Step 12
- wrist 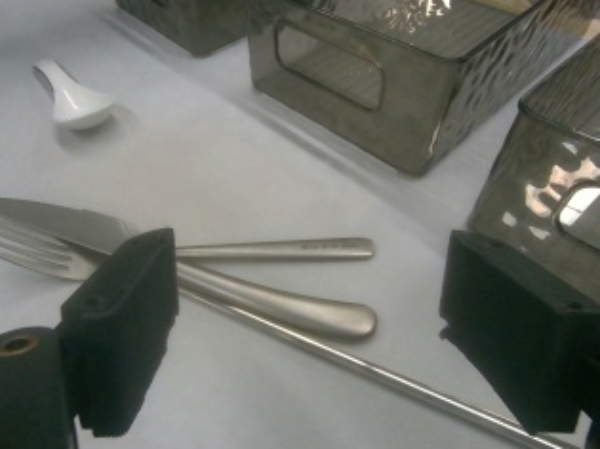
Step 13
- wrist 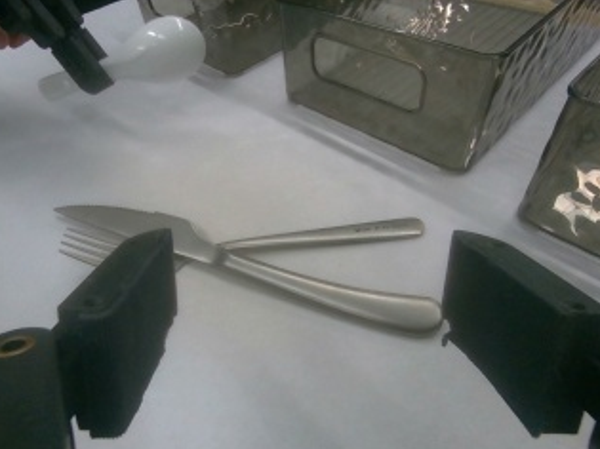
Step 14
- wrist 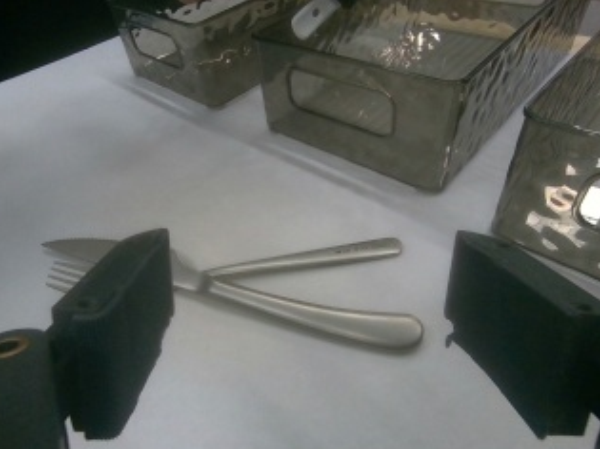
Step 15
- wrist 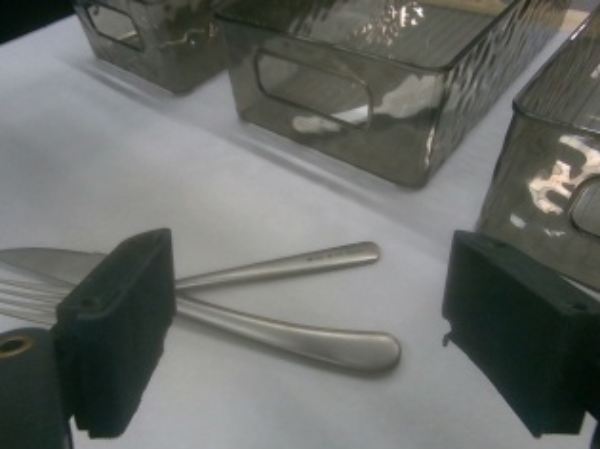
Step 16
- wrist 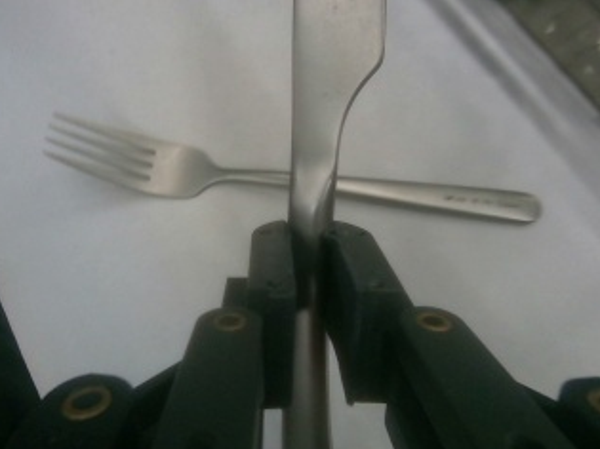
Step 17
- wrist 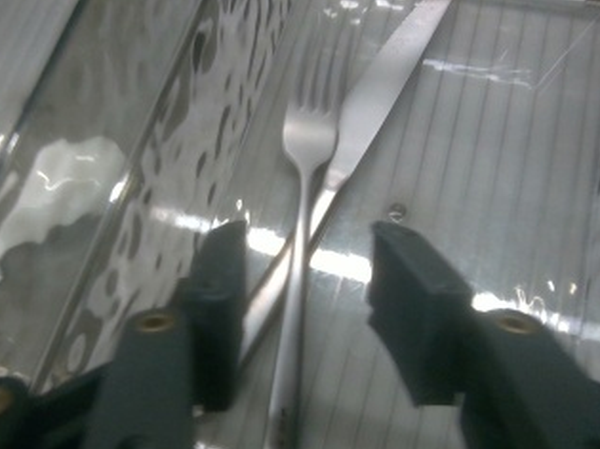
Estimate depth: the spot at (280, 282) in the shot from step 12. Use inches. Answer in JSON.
{"estimate_in": 8.1}

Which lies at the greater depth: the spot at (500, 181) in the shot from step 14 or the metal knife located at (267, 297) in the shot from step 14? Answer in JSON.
{"estimate": "spot at (500, 181) in the shot from step 14"}

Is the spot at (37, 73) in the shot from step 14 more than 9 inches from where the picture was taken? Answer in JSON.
{"estimate": true}

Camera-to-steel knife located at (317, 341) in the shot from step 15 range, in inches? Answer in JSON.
{"estimate_in": 7.2}

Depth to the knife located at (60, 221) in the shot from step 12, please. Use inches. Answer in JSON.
{"estimate_in": 8.7}

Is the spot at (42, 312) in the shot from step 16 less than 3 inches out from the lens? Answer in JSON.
{"estimate": false}

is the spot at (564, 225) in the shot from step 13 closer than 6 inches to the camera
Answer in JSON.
{"estimate": false}

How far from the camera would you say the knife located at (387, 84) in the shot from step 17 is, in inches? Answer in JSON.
{"estimate_in": 7.7}

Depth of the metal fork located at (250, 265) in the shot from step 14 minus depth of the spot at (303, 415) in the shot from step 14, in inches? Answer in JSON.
{"estimate_in": 2.3}

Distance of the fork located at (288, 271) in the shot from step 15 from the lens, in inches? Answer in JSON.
{"estimate_in": 8.4}

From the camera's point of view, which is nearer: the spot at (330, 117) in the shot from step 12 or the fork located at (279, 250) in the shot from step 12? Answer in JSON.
{"estimate": "fork located at (279, 250) in the shot from step 12"}

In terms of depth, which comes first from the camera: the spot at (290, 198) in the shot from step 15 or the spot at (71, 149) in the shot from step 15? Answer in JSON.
{"estimate": "spot at (290, 198) in the shot from step 15"}

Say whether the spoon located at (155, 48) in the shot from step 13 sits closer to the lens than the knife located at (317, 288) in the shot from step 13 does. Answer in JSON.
{"estimate": false}

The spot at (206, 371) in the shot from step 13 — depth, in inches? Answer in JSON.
{"estimate_in": 7.2}

